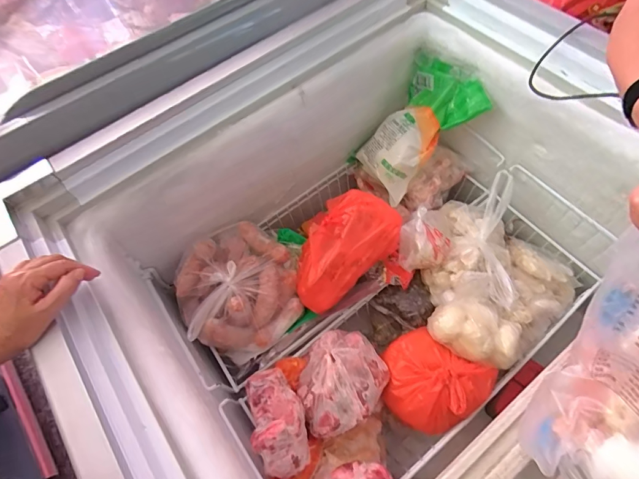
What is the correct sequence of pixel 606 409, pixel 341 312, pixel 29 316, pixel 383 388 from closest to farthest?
pixel 606 409 < pixel 29 316 < pixel 383 388 < pixel 341 312

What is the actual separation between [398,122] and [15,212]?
2.257ft

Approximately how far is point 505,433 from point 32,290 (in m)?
0.516

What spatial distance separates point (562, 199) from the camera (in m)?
0.734

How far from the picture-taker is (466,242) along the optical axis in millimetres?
753

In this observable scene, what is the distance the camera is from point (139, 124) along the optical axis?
567mm

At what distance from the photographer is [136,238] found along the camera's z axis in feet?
2.062

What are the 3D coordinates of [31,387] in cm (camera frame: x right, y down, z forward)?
(-94.4, 48.5, 122.8)

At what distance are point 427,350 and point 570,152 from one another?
16.97 inches

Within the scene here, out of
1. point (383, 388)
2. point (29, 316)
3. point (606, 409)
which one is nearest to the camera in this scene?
point (606, 409)

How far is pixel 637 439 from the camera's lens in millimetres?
260

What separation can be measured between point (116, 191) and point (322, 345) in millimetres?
425

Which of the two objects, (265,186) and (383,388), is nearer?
(383,388)

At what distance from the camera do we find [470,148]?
86.4 cm

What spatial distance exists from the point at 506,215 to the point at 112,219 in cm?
79.0

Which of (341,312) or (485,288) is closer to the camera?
(485,288)

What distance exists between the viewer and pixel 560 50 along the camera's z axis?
1.988 ft

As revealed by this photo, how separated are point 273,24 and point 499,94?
1.416ft

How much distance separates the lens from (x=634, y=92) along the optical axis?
39.7 centimetres

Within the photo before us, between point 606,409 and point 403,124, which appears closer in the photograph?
point 606,409

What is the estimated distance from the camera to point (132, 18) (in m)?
0.871

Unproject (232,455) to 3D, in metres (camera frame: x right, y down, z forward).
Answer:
(-0.103, 0.254, 0.440)

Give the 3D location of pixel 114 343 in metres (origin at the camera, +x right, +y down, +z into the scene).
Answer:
(-0.251, 0.127, 0.459)
